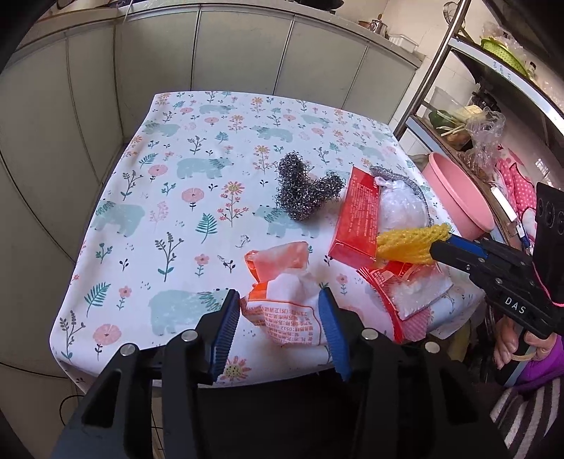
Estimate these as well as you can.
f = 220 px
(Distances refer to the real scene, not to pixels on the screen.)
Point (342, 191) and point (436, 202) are 20.6 centimetres apart.
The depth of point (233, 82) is 79.1 centimetres.
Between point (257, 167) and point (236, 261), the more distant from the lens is point (257, 167).
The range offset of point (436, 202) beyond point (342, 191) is 5.3 centimetres.
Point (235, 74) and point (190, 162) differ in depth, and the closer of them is point (190, 162).
